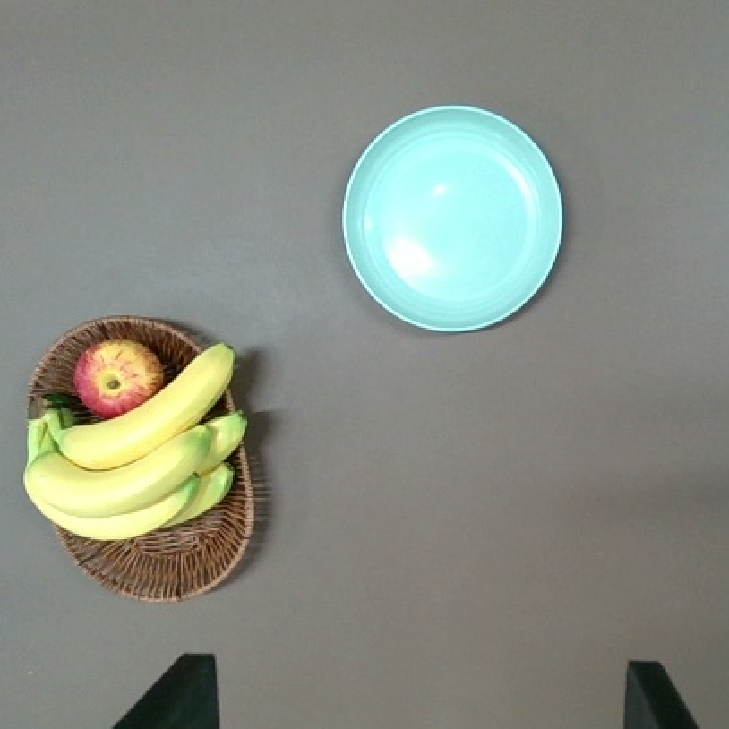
Operator: Not the length, the width: how wide is the plate near x=455, y=219? Tell me briefly.
Robot: Roughly 20.0 centimeters.
Operator: How far is the basket near x=158, y=557 located from the plate near x=455, y=219? Tell me briefly.
Robot: roughly 44.8 centimeters
